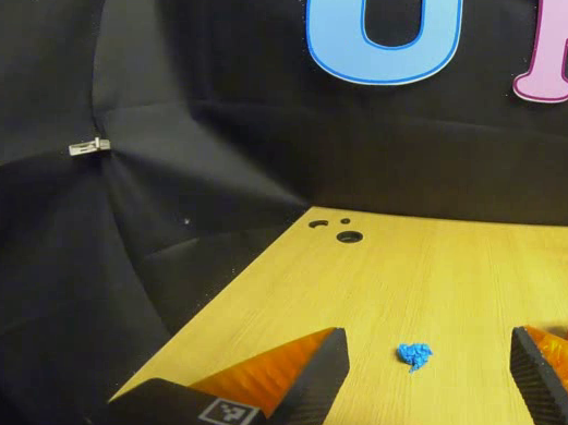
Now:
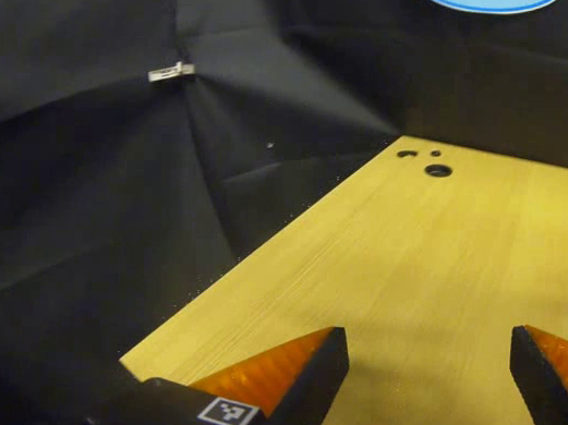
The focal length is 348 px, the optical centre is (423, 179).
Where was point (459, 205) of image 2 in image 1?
[374, 263]
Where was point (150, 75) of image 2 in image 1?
[71, 149]
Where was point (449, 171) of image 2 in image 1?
[360, 236]
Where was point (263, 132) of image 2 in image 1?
[180, 206]
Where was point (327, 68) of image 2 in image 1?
[236, 142]
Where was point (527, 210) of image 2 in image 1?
[435, 263]
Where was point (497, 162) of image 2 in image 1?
[402, 222]
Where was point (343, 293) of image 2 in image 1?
hidden
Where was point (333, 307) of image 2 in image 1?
hidden
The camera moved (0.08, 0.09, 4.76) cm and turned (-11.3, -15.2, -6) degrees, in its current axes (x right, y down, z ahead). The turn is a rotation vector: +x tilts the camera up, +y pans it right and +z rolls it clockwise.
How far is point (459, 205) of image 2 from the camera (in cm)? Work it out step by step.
Match in image 1: (374, 263)
Lens distortion: too large to triangulate
Depth ≈ 56.5 cm
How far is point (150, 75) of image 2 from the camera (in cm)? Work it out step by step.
Match in image 1: (71, 149)
Lens distortion: too large to triangulate
Depth ≈ 46.0 cm
